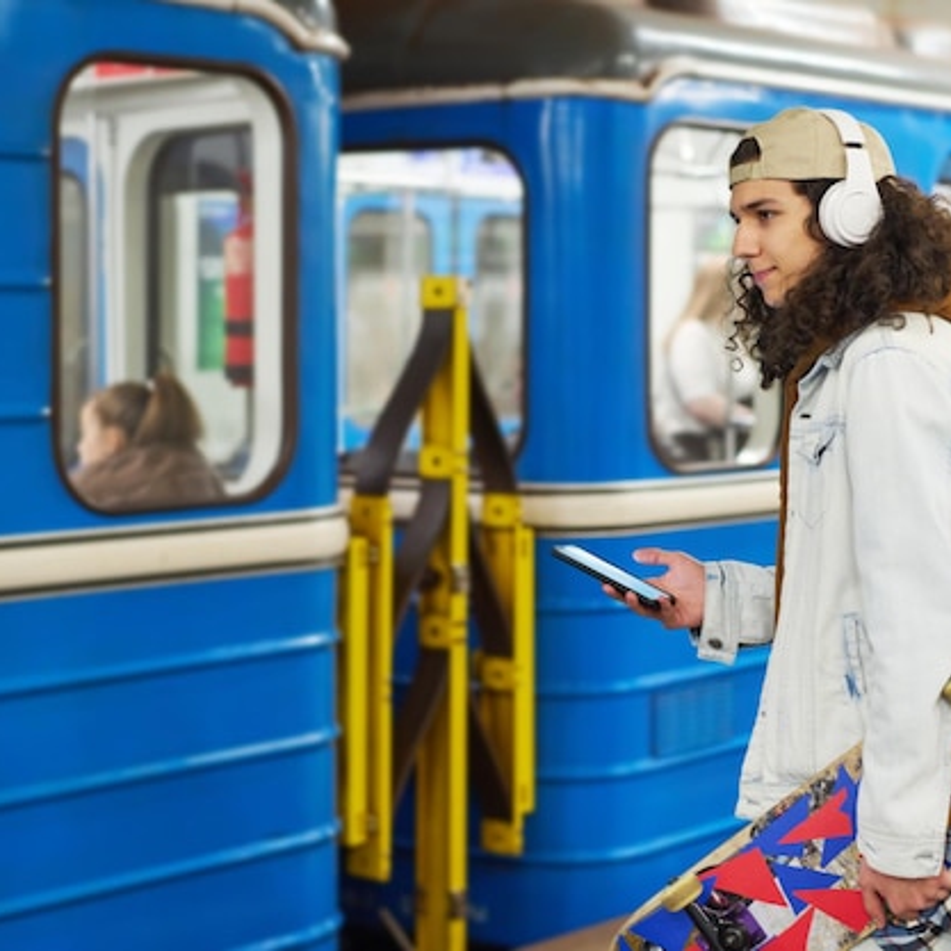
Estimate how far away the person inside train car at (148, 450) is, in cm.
447.3
